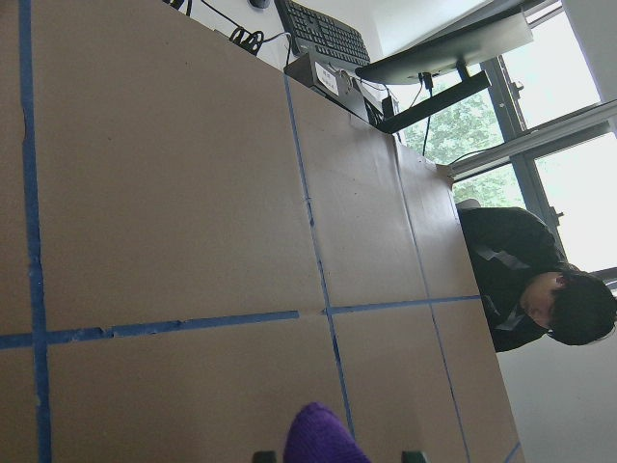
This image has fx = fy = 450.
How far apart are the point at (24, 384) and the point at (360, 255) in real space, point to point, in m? As the crow flies, the point at (24, 384) to the point at (360, 255) is 0.553 m.
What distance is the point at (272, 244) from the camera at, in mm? From the viewpoint of this photo, the point at (272, 244) is 591 mm away.
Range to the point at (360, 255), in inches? In this image, the depth of the point at (360, 255) is roughly 30.8 in.
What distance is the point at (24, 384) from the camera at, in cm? From the viewpoint of this photo, the point at (24, 384) is 31.7 cm away.
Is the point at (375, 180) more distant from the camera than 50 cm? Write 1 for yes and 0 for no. 1
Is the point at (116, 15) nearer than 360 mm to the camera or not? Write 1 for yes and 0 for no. 0
